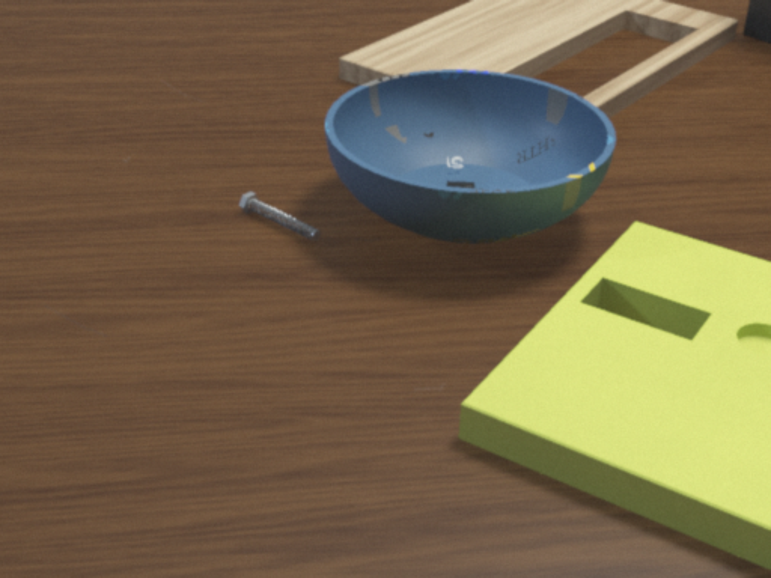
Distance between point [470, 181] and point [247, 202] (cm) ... 7.6 centimetres
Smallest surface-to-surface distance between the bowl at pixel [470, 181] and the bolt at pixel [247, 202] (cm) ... 1.5 centimetres
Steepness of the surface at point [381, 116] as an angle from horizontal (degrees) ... 66°
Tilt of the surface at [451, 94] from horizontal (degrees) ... 76°
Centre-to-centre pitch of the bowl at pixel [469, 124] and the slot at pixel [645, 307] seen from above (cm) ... 8.6 centimetres
